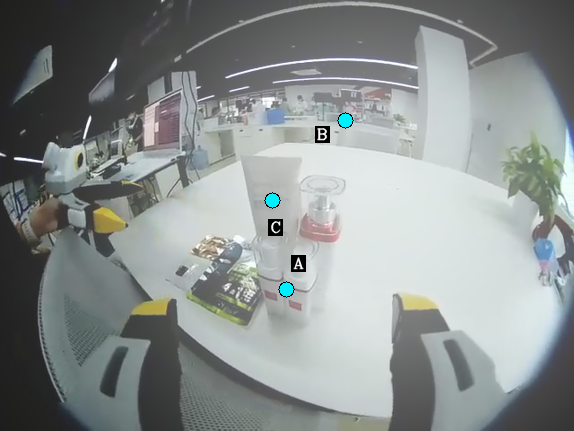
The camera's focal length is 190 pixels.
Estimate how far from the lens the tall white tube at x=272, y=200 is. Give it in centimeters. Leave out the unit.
17.3
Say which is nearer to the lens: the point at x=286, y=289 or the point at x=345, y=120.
point at x=286, y=289
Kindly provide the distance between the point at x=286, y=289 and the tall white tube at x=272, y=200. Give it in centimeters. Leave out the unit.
8.6
